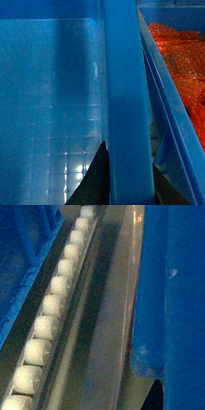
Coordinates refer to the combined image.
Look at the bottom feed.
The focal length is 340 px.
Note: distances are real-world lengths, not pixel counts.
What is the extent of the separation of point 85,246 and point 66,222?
8.5 cm

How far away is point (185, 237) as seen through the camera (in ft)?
0.224

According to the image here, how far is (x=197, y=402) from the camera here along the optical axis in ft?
0.198

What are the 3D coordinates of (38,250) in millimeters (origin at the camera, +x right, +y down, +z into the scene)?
(-83, -75, 461)

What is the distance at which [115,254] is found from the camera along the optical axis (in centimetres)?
49.1

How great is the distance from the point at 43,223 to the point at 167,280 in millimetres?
424

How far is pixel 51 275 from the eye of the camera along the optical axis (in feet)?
1.643

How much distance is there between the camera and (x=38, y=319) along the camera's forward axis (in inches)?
16.05

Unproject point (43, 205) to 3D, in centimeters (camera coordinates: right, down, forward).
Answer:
(-7.5, -13.4, 46.0)

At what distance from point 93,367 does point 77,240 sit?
0.221 metres

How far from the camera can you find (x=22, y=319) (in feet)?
1.485

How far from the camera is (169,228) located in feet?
0.233

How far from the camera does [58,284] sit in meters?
0.442

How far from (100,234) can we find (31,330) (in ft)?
0.718

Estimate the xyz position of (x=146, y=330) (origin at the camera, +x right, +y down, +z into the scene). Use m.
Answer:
(0.010, 0.005, 0.078)

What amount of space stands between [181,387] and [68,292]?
0.388 metres

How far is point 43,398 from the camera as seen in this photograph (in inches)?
14.26
